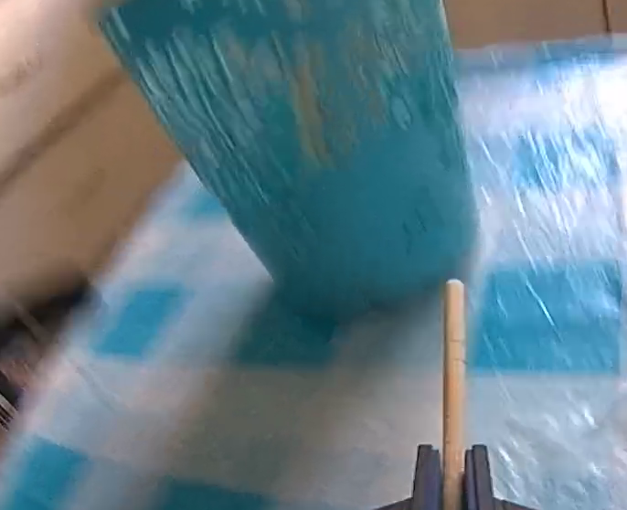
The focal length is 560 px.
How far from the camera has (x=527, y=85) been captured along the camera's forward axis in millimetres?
333

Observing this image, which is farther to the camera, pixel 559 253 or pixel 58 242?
pixel 58 242

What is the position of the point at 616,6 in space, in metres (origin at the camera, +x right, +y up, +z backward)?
(0.499, 0.461, -0.821)

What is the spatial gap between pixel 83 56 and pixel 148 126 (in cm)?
28.4

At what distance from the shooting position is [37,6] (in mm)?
1079

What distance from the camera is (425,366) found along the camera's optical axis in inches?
7.75

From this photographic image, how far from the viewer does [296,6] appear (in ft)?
0.493

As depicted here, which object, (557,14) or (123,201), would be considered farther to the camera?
(123,201)

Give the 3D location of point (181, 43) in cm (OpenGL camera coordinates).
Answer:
(-4.2, 6.3, -15.8)

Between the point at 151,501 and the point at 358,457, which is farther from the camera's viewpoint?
the point at 151,501

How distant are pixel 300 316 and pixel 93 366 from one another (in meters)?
0.130

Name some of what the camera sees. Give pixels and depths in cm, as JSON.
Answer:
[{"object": "wooden chopstick", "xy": [450, 374], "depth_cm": 13.8}]

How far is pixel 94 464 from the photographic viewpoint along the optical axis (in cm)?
23.3

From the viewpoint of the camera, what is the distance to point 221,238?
1.098 ft

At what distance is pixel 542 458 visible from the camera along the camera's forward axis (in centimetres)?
14.8

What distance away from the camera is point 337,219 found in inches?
7.82

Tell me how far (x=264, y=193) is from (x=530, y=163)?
147 mm

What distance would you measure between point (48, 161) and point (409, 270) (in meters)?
1.188
